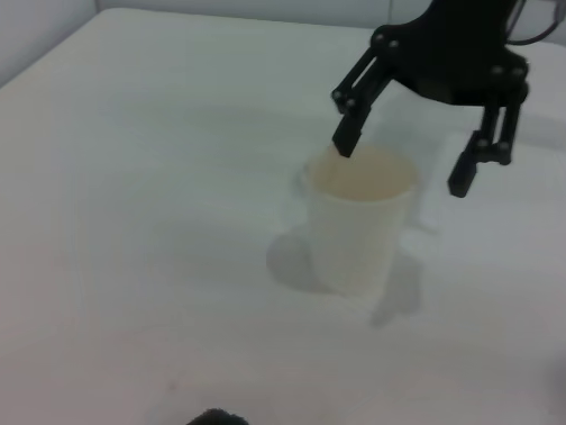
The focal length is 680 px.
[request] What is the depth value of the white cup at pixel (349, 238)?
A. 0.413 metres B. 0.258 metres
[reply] A
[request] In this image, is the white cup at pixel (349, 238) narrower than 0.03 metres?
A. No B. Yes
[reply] A
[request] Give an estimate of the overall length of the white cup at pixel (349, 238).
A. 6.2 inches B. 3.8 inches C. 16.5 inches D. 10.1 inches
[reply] B
